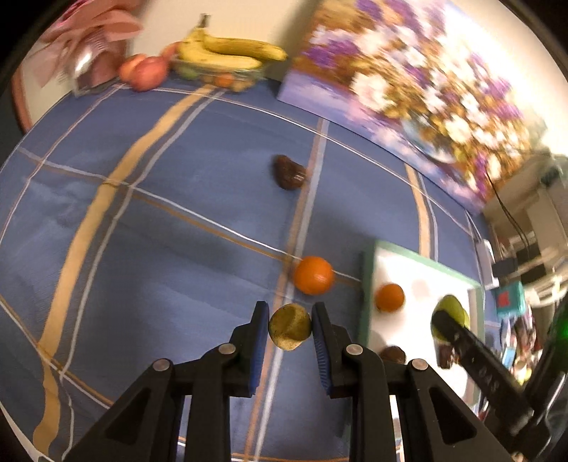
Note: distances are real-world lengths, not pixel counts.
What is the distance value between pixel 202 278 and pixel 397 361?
0.20m

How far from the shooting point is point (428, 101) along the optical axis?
0.27 metres

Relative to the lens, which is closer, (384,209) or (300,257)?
(300,257)

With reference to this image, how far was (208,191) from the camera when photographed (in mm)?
215

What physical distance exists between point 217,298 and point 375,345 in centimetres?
17.1

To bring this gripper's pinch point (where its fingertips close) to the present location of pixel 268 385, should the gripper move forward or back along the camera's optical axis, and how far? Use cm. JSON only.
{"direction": "forward", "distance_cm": 3.3}

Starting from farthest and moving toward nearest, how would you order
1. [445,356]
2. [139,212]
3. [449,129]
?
[449,129]
[445,356]
[139,212]

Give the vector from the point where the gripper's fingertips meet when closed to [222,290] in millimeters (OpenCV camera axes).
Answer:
(-57, 1, 54)

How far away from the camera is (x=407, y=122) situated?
0.31 meters

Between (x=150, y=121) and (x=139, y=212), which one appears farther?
(x=150, y=121)

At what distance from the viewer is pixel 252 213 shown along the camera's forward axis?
0.732 ft

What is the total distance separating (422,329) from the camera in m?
0.23

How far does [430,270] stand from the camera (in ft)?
0.88

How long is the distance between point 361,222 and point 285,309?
19.2 centimetres

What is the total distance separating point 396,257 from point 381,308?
7.3 centimetres

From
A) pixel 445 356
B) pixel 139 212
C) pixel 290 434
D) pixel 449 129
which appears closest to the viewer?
pixel 290 434

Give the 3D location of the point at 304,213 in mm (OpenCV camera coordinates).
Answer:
(19, -42, 244)

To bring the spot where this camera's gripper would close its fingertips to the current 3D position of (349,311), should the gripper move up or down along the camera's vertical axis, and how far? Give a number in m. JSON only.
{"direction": "down", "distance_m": 0.030}

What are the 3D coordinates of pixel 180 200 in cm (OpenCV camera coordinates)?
(-11.0, -5.1, 20.1)

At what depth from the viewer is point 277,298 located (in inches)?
7.78

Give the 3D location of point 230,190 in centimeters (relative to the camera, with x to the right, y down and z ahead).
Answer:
(-6.2, -6.4, 22.4)

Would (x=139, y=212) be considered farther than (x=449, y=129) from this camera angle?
No

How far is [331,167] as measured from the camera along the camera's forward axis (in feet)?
0.94

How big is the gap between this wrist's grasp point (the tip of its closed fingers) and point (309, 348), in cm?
8.4

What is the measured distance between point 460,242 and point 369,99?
1.091 feet

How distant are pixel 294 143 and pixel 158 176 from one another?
0.615 ft

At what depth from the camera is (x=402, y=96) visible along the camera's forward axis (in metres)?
0.28
